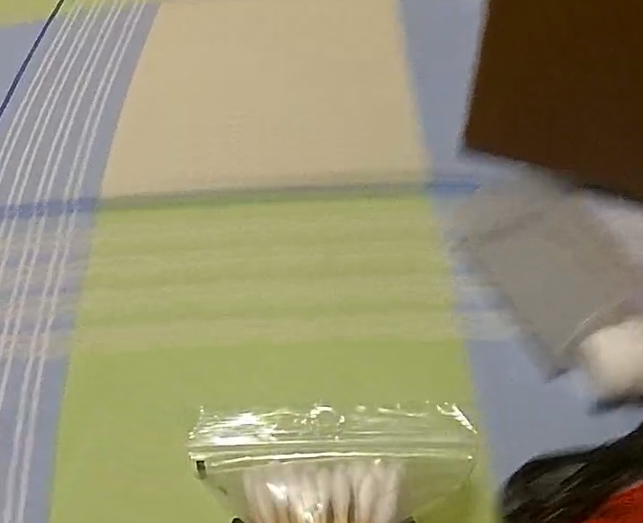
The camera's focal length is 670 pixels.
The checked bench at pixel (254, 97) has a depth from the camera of 331 millimeters.
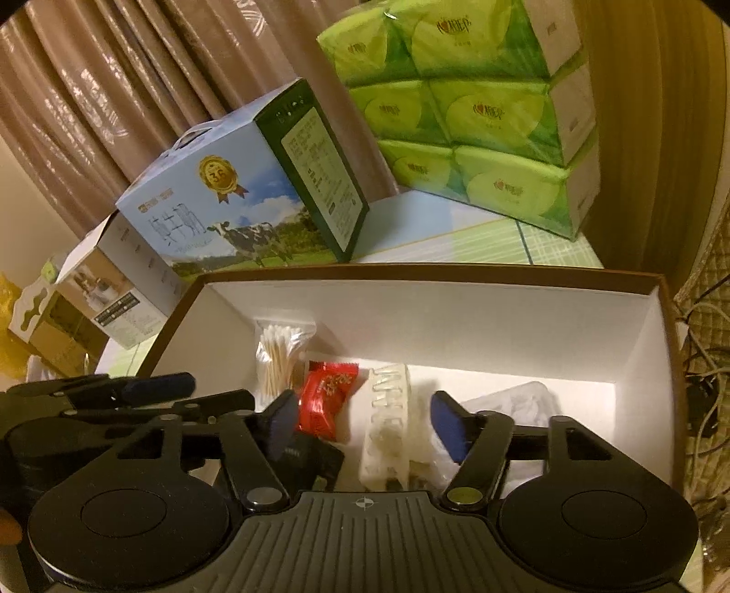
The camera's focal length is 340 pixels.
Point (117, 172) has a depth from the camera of 1105 millimeters.
